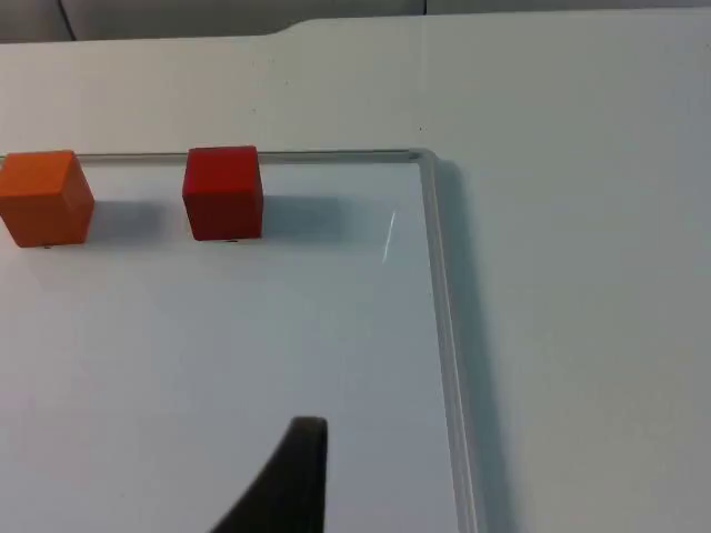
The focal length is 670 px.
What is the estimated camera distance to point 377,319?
0.466 meters

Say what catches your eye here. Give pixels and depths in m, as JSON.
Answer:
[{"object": "red cube", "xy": [223, 193], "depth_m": 0.475}, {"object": "orange cube", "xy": [44, 198], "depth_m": 0.474}]

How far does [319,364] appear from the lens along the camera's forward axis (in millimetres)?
442

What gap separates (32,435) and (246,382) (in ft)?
0.429

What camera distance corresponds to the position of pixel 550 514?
37.8 cm

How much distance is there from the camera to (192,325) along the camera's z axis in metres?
0.467

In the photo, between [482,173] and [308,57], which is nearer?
[482,173]

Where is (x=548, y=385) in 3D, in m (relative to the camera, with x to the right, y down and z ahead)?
(0.123, 0.064, 0.431)

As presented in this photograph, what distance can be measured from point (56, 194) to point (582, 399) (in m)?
0.377

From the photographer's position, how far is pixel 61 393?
0.434 m

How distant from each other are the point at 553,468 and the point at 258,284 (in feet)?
0.765

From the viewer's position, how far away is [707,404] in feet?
1.379

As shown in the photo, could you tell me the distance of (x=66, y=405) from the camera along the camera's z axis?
429mm

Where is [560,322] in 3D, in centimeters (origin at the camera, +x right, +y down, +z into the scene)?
(14.1, 2.5, 46.4)

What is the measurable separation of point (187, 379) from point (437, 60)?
0.420m

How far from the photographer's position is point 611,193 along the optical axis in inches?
21.53

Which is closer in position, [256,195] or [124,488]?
[124,488]

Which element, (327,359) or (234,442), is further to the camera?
(327,359)
